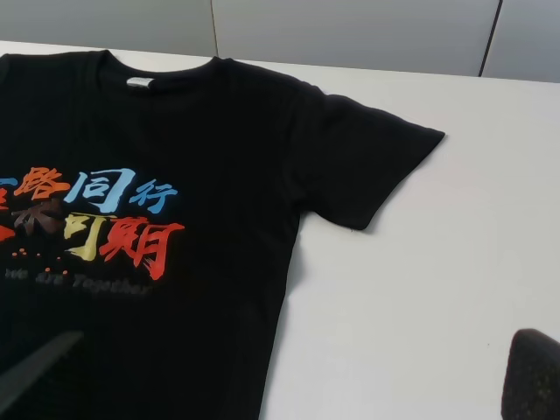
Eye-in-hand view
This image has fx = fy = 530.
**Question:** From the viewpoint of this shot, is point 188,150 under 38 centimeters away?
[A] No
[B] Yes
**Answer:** A

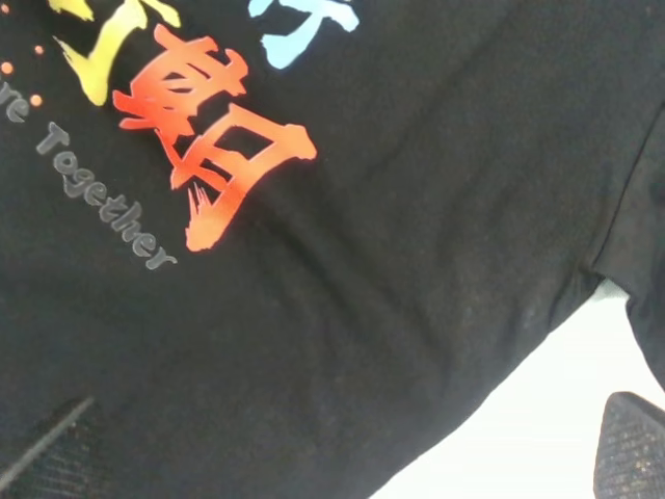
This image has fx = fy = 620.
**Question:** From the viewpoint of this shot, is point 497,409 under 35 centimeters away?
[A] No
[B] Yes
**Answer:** B

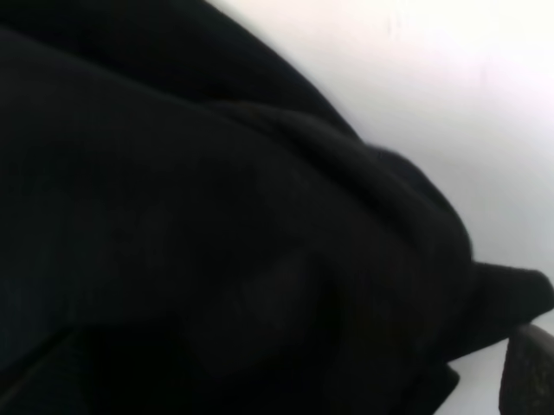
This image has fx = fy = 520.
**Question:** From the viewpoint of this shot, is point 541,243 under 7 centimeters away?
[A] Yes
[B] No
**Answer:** B

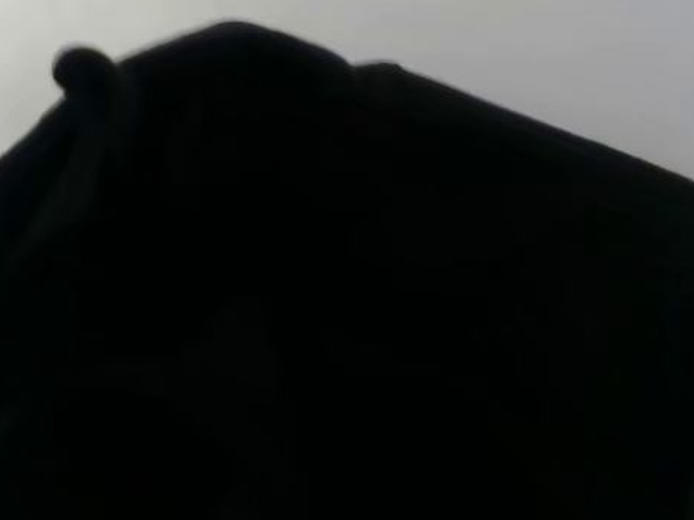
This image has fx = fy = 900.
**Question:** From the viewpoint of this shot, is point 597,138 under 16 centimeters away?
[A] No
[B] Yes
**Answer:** A

